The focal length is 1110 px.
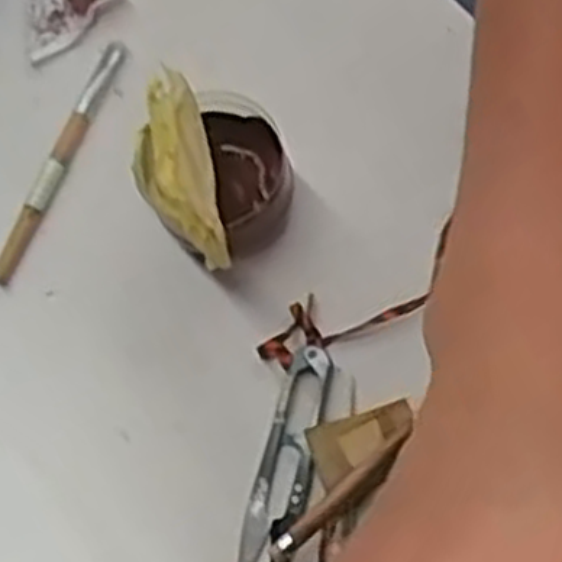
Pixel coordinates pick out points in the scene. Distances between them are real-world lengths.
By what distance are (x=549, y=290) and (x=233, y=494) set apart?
248mm

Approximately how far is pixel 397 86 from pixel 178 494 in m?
0.217

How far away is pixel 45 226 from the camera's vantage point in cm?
52.5

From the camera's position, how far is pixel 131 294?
51.2 centimetres

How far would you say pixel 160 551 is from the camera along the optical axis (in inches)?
18.37

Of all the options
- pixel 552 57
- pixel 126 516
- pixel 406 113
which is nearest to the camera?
pixel 552 57

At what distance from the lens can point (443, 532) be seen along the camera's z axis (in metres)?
0.211

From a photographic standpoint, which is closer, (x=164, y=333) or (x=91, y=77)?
(x=164, y=333)

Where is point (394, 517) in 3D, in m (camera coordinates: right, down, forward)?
(0.023, 0.049, 0.225)

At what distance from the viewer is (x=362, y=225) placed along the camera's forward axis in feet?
1.632

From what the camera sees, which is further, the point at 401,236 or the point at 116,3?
the point at 116,3

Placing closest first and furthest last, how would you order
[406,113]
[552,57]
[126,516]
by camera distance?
1. [552,57]
2. [126,516]
3. [406,113]

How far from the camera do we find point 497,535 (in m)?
0.208

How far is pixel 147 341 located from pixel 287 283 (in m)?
0.068

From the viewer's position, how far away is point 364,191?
50.4 cm

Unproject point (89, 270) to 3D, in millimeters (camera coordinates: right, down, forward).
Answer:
(-88, -5, 519)

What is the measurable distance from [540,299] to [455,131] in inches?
10.79

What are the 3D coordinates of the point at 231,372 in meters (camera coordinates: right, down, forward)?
(-0.022, 0.041, 0.491)

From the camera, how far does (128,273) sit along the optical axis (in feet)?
1.695

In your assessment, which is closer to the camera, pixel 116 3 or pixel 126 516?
pixel 126 516

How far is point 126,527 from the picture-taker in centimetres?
47.3

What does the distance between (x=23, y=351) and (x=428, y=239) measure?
18.7 centimetres

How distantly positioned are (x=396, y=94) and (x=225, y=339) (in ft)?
0.471
